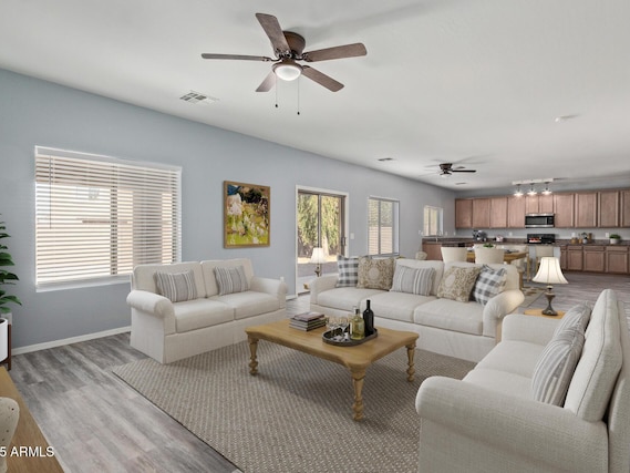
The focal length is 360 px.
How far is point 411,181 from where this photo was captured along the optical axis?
32.4 feet

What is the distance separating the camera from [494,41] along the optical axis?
283 cm

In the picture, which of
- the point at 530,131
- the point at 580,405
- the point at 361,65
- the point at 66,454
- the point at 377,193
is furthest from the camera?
the point at 377,193

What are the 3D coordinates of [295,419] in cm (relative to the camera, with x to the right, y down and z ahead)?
(-13, 120, 240)

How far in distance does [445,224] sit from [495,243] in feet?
5.34

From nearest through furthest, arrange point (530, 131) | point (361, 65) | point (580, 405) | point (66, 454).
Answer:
point (580, 405) < point (66, 454) < point (361, 65) < point (530, 131)

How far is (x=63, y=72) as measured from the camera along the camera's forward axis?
3629 millimetres

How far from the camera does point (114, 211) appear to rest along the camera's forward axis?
14.6 ft

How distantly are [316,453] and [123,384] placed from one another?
1794 mm

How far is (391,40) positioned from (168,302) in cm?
296

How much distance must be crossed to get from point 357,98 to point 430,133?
73.1 inches

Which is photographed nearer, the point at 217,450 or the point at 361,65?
the point at 217,450

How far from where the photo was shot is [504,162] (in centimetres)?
740

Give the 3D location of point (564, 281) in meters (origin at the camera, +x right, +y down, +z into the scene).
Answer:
(2.27, 0.41, 3.23)

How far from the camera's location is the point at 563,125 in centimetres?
487

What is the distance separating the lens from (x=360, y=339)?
9.00ft

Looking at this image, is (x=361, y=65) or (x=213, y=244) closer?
(x=361, y=65)

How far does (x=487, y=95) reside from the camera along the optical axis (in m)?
3.92

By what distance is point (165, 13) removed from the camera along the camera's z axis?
2.59 m

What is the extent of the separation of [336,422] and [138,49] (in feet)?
10.7

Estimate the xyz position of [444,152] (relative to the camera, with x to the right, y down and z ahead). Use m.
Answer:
(2.39, -1.55, 6.62)

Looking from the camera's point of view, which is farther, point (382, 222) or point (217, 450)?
point (382, 222)

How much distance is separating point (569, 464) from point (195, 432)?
1.96 m
